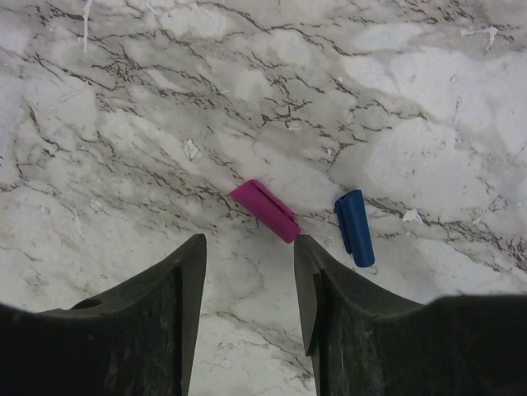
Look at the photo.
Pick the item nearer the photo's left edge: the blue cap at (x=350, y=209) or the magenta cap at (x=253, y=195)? the magenta cap
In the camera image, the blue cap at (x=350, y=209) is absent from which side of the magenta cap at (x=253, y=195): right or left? left
